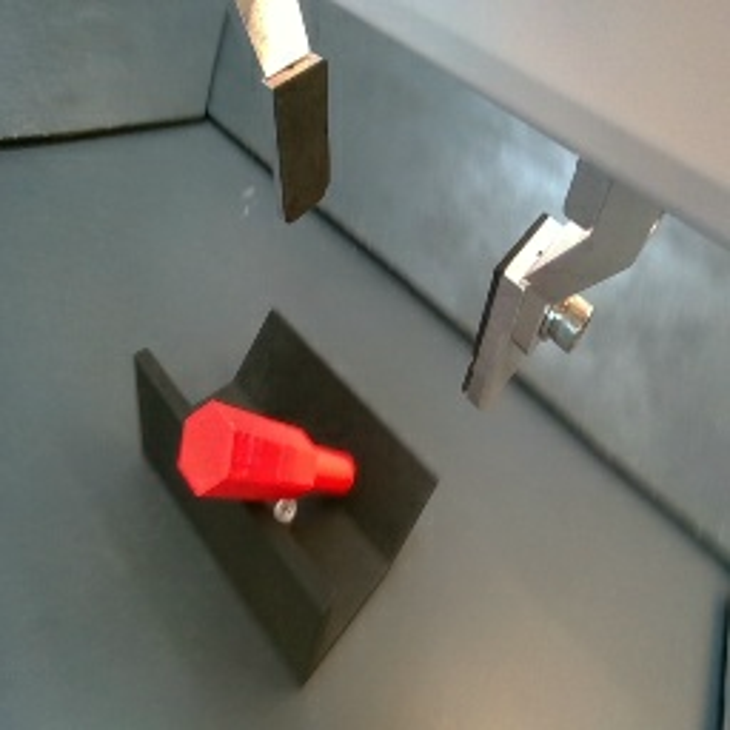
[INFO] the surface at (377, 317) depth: 13.7 in
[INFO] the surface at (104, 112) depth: 16.0 in
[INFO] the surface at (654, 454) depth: 11.8 in
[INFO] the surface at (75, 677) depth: 6.4 in
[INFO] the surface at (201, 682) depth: 6.8 in
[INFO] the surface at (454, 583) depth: 8.9 in
